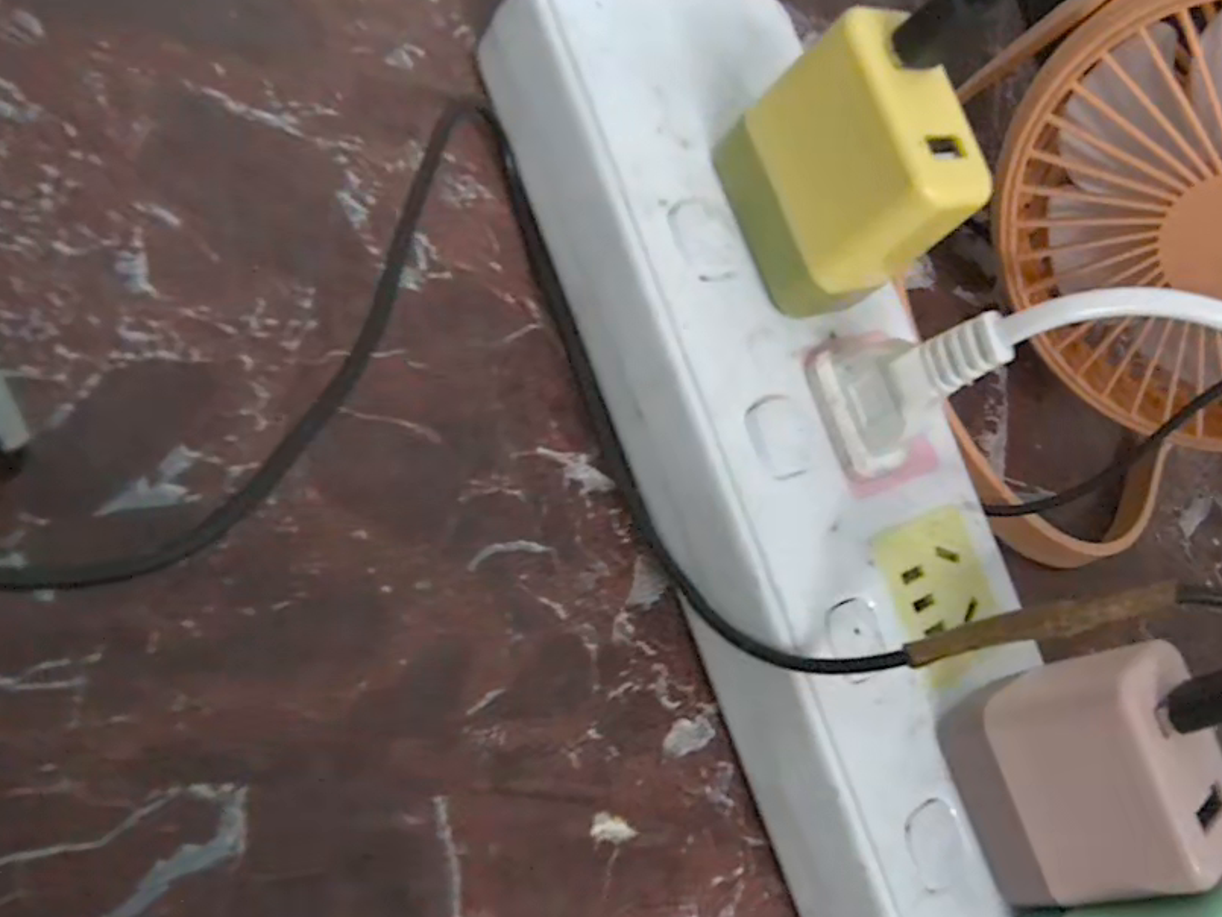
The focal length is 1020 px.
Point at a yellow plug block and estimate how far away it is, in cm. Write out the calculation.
Position in the image: (847, 160)
Opposite edges: (748, 242), (949, 81)
Size in the image = sqrt((949 - 748)^2 + (242 - 81)^2) = 258 px
Real size ≈ 5.0 cm
Depth = focal length * real size / size in the image = 1020 * 5.0 / 258 = 19.8 cm
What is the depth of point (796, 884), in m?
0.214
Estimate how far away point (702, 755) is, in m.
0.215
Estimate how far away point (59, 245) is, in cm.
16.2
